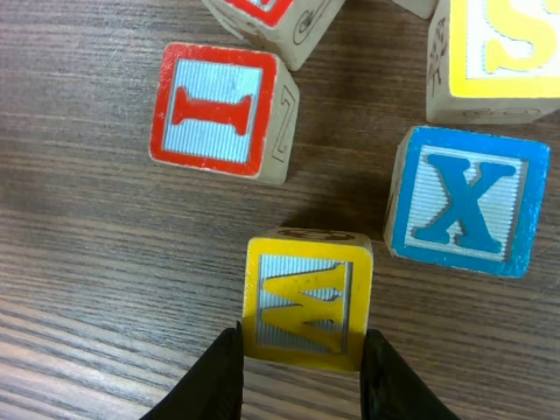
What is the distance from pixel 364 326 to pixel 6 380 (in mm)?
139

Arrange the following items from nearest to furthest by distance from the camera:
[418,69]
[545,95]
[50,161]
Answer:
[545,95]
[418,69]
[50,161]

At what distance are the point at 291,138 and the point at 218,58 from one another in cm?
3.3

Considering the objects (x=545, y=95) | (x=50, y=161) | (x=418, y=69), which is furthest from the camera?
(x=50, y=161)

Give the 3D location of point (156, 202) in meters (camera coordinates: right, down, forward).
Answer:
(-0.041, -0.003, 0.129)

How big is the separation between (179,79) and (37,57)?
7.8cm

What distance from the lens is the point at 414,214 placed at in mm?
83

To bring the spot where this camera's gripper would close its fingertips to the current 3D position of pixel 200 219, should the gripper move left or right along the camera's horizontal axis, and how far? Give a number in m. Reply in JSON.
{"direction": "left", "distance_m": 0.032}

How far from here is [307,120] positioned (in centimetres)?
11.7

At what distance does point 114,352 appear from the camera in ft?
0.44

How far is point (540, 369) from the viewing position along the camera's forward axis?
0.10m

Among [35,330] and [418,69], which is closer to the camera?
[418,69]

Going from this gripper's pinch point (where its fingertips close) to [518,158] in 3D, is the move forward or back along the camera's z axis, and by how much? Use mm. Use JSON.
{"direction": "back", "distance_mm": 18}

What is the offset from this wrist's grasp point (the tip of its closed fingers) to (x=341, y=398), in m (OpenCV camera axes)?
(0.014, 0.025, 0.023)

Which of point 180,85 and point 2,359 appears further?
point 2,359

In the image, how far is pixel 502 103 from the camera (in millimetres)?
82

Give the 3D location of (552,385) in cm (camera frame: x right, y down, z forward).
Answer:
(7.9, 5.1, 10.4)

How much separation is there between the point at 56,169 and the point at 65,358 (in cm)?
6.8

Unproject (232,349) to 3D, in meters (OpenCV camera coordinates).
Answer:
(-0.010, 0.030, 0.081)

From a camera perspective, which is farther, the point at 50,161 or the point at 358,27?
the point at 50,161

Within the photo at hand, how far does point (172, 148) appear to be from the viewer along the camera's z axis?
94mm

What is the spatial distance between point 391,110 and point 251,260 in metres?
0.06

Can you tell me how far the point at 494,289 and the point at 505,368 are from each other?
23 mm

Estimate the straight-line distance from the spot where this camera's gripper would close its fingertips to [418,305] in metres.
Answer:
0.04

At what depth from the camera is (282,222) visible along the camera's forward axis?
120 mm

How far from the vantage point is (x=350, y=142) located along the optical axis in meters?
0.11

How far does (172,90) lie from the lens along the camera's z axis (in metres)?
0.09
